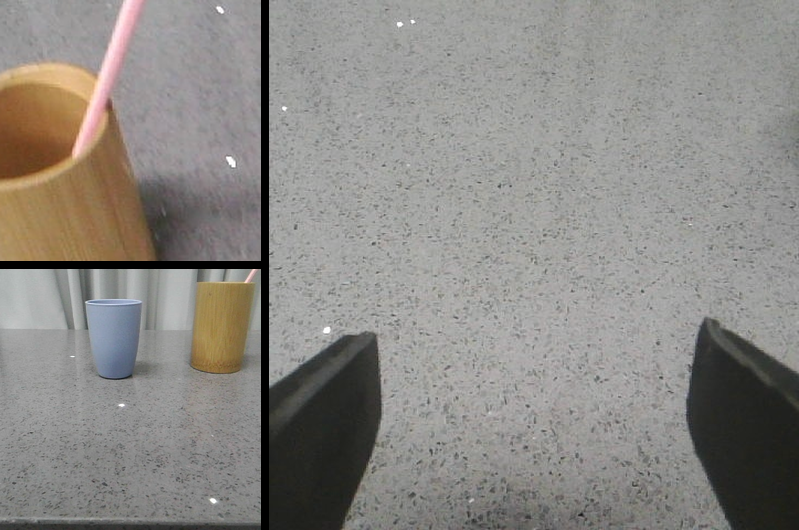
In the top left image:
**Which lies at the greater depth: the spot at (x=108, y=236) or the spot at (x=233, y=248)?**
the spot at (x=233, y=248)

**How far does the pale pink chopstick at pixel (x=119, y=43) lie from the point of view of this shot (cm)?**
approx. 27.1cm

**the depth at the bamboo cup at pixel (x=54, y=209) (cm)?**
approx. 28.2cm

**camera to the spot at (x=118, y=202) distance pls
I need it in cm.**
approx. 30.5cm

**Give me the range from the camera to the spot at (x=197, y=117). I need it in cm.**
approx. 47.4cm

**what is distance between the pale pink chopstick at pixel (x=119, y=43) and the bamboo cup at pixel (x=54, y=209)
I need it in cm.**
approx. 7.4cm

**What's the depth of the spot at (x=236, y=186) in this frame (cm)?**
approx. 41.9cm

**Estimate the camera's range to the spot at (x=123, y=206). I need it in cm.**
approx. 31.1cm

